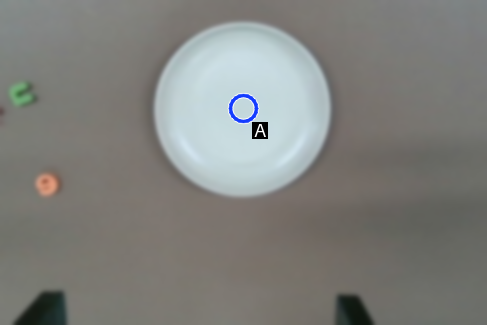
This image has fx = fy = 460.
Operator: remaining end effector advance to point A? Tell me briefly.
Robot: Looks like 38.3 cm.
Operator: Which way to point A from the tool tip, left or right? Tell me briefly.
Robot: Right, as far as I can tell.
